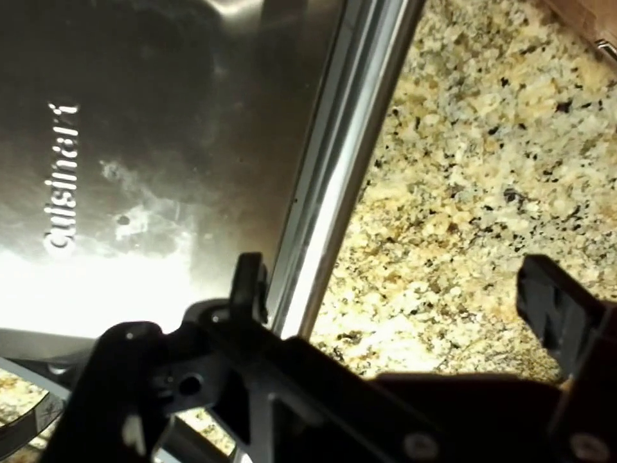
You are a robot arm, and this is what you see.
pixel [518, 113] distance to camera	15.0 inches
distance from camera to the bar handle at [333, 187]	7.0 inches
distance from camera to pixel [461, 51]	13.9 inches
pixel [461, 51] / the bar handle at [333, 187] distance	9.3 inches
